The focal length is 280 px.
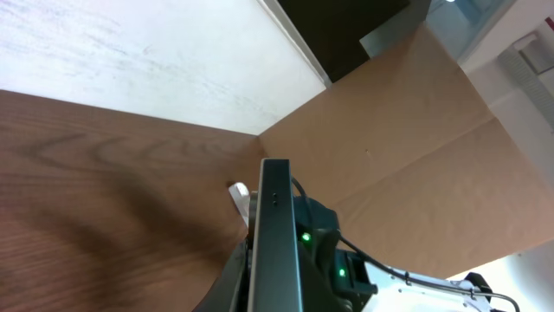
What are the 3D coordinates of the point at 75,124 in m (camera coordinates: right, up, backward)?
(-0.348, 0.055, -0.476)

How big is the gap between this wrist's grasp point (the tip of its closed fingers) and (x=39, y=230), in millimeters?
396

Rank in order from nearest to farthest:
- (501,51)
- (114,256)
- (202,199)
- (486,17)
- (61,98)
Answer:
1. (114,256)
2. (61,98)
3. (202,199)
4. (486,17)
5. (501,51)

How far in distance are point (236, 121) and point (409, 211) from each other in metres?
0.693

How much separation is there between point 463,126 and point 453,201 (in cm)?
25.5

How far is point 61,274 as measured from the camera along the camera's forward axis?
0.344m

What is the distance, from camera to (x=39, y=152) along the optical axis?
15.71 inches

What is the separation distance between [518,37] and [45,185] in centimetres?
337.2

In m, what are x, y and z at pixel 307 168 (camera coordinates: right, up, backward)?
(0.117, -0.050, -1.163)

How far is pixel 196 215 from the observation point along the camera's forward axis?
61.9cm

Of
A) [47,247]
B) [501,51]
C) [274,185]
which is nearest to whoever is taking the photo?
[274,185]

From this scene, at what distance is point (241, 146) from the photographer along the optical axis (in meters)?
1.041

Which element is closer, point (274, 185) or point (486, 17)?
point (274, 185)

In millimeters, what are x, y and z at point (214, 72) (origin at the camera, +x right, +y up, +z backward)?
(-148, 191, -638)

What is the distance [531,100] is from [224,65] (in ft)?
11.420

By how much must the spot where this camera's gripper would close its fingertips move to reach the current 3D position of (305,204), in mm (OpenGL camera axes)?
(31, -22, -236)

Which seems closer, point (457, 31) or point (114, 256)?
point (114, 256)

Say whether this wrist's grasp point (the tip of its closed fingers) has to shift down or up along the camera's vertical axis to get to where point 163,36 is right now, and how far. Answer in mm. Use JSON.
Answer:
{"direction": "up", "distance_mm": 234}

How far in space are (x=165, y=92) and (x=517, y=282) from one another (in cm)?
335.4

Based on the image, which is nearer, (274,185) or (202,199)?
(274,185)

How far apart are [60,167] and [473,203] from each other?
1.110 metres

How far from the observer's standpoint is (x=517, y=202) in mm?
882

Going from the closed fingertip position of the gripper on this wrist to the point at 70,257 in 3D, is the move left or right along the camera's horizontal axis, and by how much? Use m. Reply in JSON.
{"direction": "left", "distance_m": 0.270}

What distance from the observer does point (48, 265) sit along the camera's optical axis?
1.105 ft

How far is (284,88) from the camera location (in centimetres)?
92.8

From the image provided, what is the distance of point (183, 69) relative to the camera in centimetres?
57.1

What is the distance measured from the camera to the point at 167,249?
503mm
